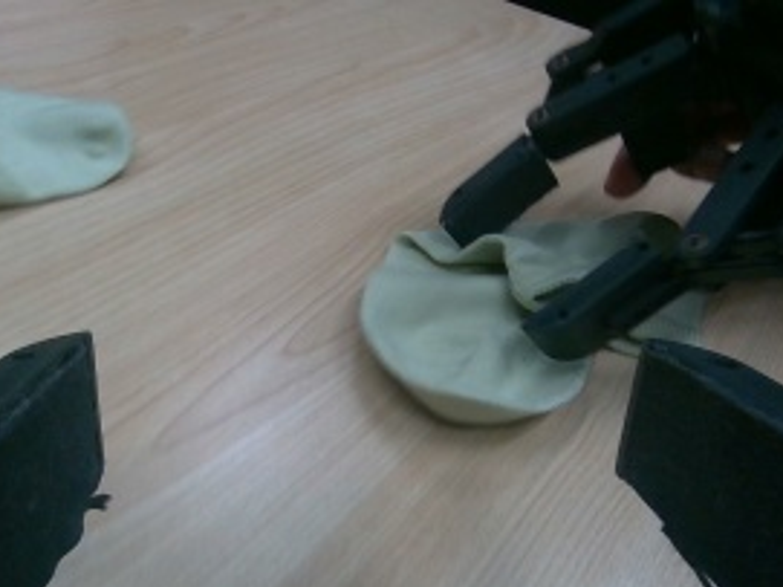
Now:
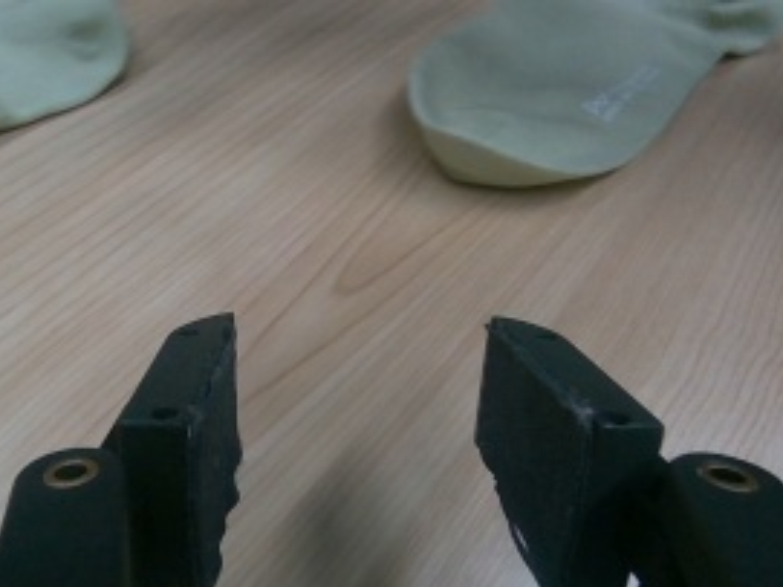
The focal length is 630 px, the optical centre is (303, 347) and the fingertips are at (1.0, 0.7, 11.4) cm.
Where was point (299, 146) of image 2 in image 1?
[267, 238]
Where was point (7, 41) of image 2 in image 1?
[30, 138]
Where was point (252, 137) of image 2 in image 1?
[229, 228]
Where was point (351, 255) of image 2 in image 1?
[299, 326]
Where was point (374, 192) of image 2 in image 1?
[326, 279]
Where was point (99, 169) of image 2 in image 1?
[94, 242]
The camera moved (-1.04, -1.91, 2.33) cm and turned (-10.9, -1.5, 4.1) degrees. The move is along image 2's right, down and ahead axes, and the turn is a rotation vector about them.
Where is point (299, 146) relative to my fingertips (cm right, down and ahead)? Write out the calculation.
Match in image 1: (267, 238)
Lens distortion: small
Without the rotation = (267, 238) rotated by (10.9, 1.5, -4.1) degrees = (270, 112)
Parallax in y = 112 - 146 = -34 px
Pixels from centre = 112 - 347 = -235 px
Depth = (focal length · move down - pixels from centre · move ahead) / parallax = (630 · (-1.91) - (-235) · 2.33) / (-34) = (-1203.3 - (-547.55)) / (-34) = -655.75 / (-34) = 19.3 cm
Right of the camera = (x - centre x) · depth / focal length = (299 - 303) · 19.3 / 630 = -0.1 cm
Down from the camera = (y - centre y) · depth / focal length = (146 - 347) · 19.3 / 630 = -6.2 cm
From the fingertips = (right, down, depth) - fingertips = (-0.1, -6.2, 19.3) - (1.0, 0.7, 11.4) = (-1.1, -6.9, 7.9) cm
Would the fingertips close on that exact spot? no
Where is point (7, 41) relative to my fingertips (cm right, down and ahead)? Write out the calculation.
Match in image 1: (30, 138)
Lens distortion: small
Without the rotation = (30, 138) rotated by (10.9, 1.5, -4.1) degrees = (8, 20)
Parallax in y = 20 - 41 = -21 px
Pixels from centre = 20 - 347 = -327 px
Depth = (focal length · move down - pixels from centre · move ahead) / parallax = (630 · (-1.91) - (-327) · 2.33) / (-21) = (-1203.3 - (-761.91)) / (-21) = -441.39 / (-21) = 21.0 cm
Right of the camera ≈ -10.0 cm
Down from the camera ≈ -10.3 cm
From the fingertips = (right, down, depth) - fingertips = (-10.0, -10.3, 21.0) - (1.0, 0.7, 11.4) = (-11.0, -11.0, 9.6) cm
Would the fingertips close on that exact spot? no
